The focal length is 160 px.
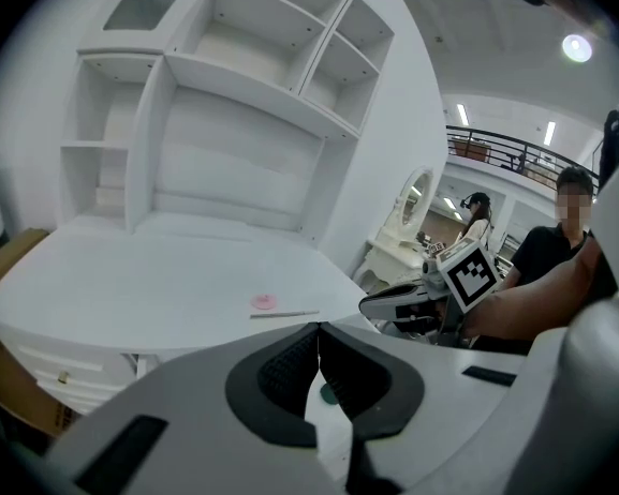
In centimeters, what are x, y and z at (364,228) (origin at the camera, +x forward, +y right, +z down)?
(122.2, 42.8, -14.7)

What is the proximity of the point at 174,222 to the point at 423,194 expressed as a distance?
2.098m

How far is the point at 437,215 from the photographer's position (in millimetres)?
4250

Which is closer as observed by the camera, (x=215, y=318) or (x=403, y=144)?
(x=215, y=318)

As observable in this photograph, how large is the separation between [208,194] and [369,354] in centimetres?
75.9

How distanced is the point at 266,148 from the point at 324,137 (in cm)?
28.5

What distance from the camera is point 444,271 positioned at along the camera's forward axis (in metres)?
0.153

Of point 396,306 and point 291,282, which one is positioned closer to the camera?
point 396,306

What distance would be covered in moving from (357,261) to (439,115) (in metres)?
1.730

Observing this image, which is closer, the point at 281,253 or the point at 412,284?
the point at 412,284

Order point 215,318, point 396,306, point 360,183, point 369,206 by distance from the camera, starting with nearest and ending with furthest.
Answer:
point 396,306
point 215,318
point 360,183
point 369,206

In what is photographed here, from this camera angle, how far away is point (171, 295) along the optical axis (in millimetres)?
259

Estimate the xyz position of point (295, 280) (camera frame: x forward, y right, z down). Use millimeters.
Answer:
(463, -41, 95)

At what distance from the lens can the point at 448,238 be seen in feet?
12.921

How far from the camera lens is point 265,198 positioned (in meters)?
0.741

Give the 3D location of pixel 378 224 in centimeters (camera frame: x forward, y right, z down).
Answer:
(130.0, 58.2, -19.5)

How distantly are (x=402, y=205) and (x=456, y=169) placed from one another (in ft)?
10.826

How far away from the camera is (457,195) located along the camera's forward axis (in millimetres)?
3543

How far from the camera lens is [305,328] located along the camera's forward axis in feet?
0.317

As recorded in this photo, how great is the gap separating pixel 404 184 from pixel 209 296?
1563 mm

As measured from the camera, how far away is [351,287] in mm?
529

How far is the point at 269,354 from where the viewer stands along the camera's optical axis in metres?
0.066

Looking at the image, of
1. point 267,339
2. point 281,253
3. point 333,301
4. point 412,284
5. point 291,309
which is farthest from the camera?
point 281,253
